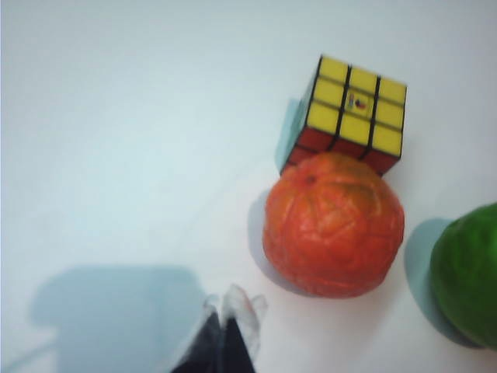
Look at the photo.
Question: Suppose the red-orange fruit at x=334, y=224 gets nudged to the right in the picture; would it end up more centred?
Answer: no

Question: If the apple at x=469, y=273 were shoved sideways into the red-orange fruit at x=334, y=224, which side of the apple at x=469, y=273 would take the hit, left or right, as the camera sees it?
Answer: left

Question: After spinning the image half a turn, is the apple at x=469, y=273 on the left-hand side?
Answer: yes

